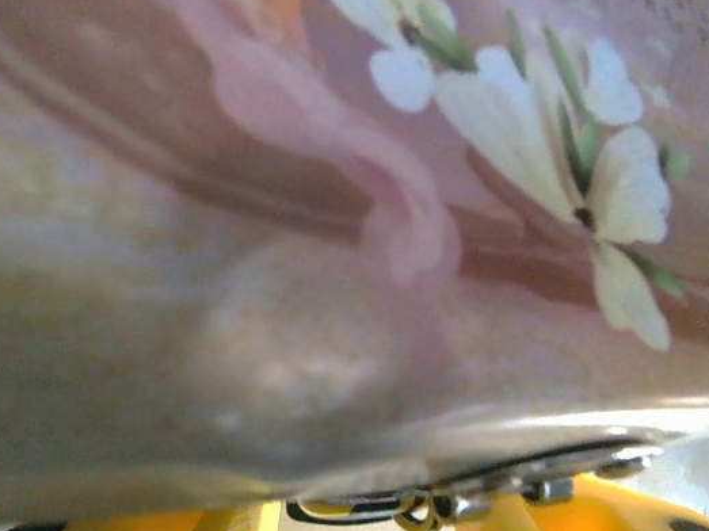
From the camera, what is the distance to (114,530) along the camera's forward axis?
0.206ft

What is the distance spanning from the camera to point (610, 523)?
0.065 metres

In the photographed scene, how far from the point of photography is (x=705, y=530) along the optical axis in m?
0.062

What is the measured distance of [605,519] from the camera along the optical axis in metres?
0.067

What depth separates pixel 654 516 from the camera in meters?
0.064

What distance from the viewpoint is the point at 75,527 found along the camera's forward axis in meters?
0.062

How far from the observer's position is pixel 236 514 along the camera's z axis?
0.065 metres

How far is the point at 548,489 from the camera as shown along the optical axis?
2.62 inches
